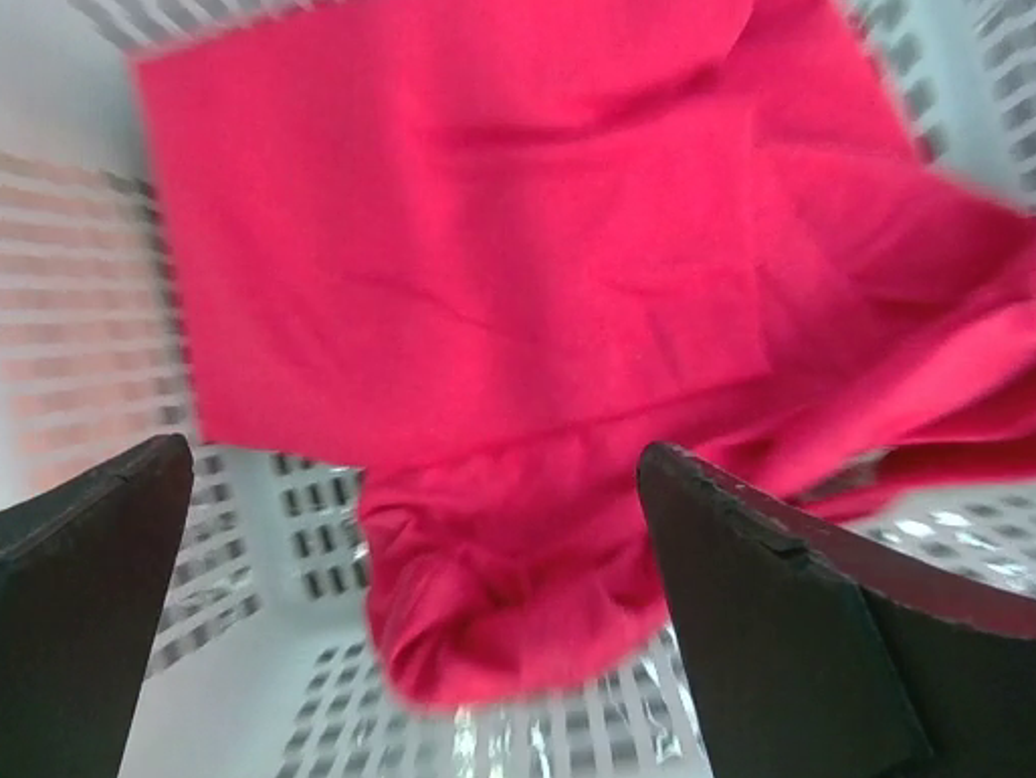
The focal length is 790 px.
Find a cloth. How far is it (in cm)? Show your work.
Pixel: (513, 225)
Endpoints: (201, 402), (1013, 212)
Apparent size = sqrt((1013 - 201)^2 + (402 - 212)^2) = 834 px
True size: about 25.8 cm
Depth = focal length * true size / apparent size = 790 * 25.8 / 834 = 24.4 cm
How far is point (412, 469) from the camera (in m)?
0.269
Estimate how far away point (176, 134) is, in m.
0.253
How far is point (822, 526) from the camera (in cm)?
10.1
